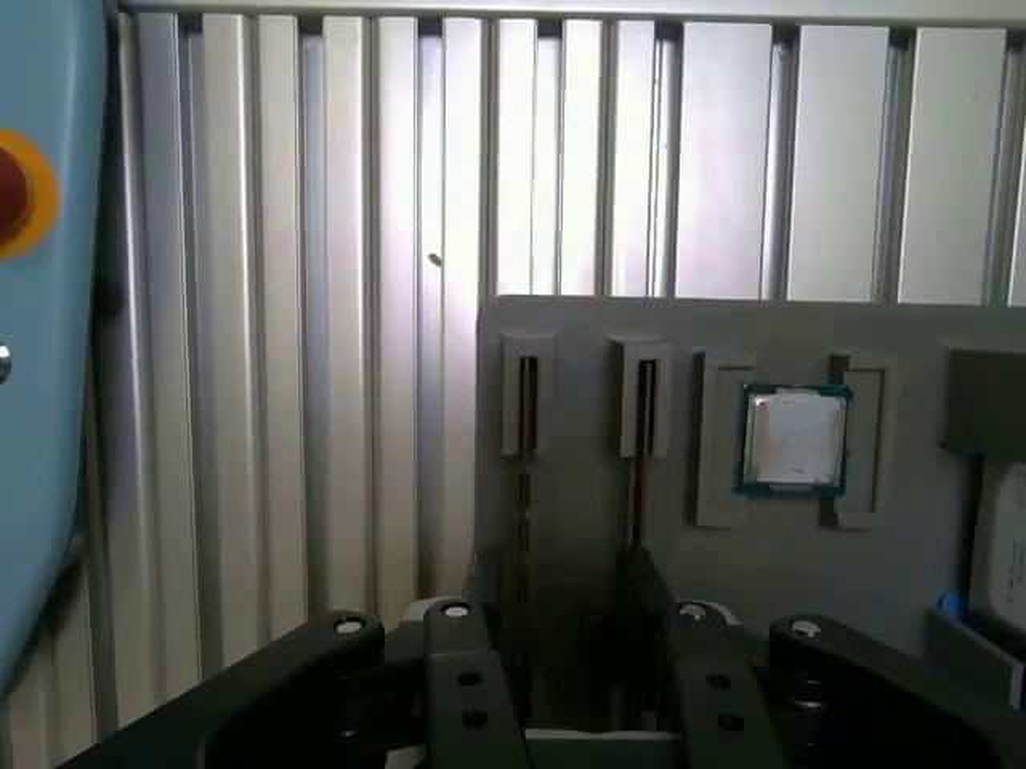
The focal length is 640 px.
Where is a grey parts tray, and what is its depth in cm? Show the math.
Location: (868, 556)
Endpoints: (478, 464), (971, 481)
Apparent size = √((971 − 478)² + (481 − 464)²) = 493 px
Real size ≈ 17.1 cm
Distance = focal length × real size ÷ apparent size = 640 × 17.1 ÷ 493 = 22.2 cm
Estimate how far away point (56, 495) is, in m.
0.20
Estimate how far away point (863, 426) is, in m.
0.21
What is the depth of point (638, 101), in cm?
21.3
